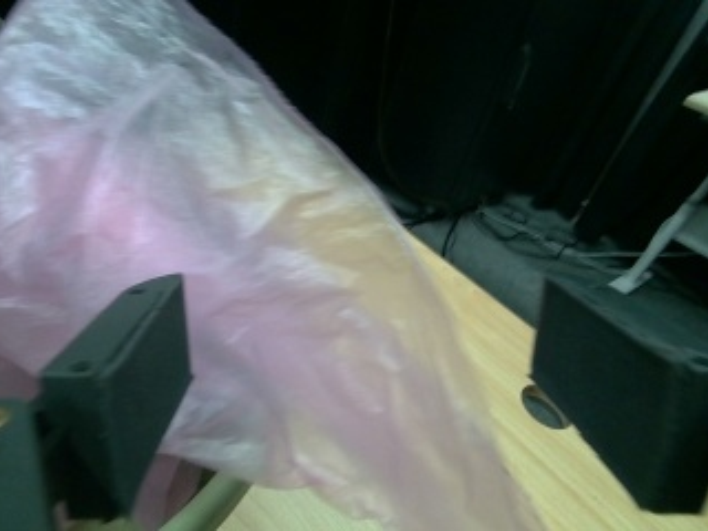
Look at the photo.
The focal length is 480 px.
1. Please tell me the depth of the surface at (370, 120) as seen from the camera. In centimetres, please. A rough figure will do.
167
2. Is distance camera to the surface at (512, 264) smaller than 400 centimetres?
Yep
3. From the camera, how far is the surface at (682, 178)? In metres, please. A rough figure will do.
1.85
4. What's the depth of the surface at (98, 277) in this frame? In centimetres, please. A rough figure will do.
13
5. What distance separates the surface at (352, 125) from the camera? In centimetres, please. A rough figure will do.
168
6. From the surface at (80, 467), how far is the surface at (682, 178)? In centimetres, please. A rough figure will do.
221
